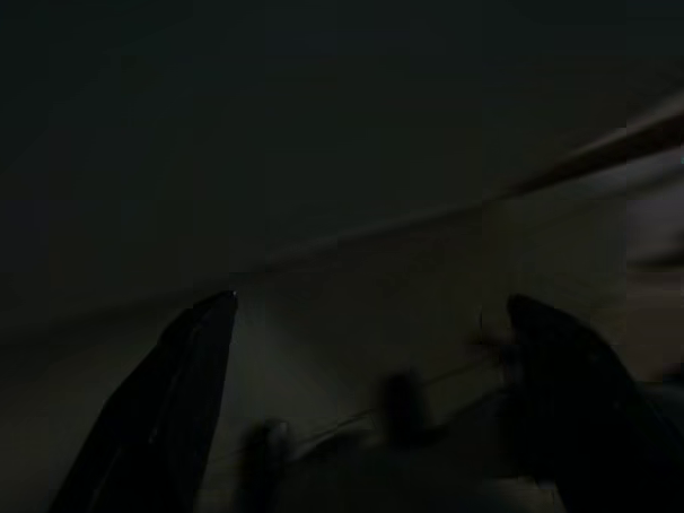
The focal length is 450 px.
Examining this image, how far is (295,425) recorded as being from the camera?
2.220 feet

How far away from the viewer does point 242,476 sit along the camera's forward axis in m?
0.625

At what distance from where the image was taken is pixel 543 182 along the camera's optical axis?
810 millimetres

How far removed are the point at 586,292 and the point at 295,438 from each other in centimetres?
70.6

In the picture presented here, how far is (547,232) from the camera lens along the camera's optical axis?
3.234 feet

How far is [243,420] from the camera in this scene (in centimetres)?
65.0

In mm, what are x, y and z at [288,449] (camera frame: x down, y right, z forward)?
(285, -80, 664)

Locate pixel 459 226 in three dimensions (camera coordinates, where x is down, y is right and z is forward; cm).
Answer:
(-6.0, 23.4, 89.7)

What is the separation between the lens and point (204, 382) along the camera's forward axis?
0.086 meters

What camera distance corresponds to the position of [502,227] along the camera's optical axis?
36.85 inches

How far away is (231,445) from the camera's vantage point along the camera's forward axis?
636 millimetres

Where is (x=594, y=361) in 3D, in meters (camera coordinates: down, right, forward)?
(0.018, 0.044, 0.078)

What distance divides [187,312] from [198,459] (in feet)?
0.094

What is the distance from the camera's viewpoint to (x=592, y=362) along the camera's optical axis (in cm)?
7.7
